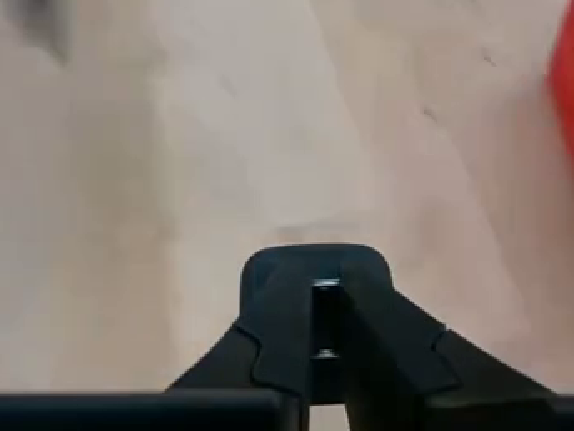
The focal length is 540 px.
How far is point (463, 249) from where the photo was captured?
234mm

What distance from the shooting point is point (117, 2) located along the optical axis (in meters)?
0.29

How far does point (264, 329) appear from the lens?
7.5cm

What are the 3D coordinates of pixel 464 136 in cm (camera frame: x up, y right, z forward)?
(3.8, 8.5, 26.1)

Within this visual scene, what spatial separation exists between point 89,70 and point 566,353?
0.25 metres

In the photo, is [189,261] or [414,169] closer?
[189,261]

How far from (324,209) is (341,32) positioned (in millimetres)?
109

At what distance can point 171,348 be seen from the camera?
0.689 ft

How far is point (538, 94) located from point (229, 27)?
0.16m

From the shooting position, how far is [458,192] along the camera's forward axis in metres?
0.25

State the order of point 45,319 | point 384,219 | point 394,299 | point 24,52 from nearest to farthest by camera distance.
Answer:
point 394,299 → point 45,319 → point 384,219 → point 24,52

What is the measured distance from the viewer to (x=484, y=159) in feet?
0.84

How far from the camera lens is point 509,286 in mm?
227

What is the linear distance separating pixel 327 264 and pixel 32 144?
0.20 meters

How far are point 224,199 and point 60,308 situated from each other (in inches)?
3.18

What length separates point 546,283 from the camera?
0.750 ft

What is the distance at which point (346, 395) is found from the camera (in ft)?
0.29

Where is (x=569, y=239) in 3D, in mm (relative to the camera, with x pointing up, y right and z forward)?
(-10, 122, 238)

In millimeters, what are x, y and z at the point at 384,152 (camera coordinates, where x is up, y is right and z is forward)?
(30, 45, 255)

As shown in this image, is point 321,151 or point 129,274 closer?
point 129,274

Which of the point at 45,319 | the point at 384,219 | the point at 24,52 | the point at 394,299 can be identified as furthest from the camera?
the point at 24,52

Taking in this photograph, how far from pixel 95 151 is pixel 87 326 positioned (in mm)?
84

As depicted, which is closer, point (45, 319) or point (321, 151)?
point (45, 319)
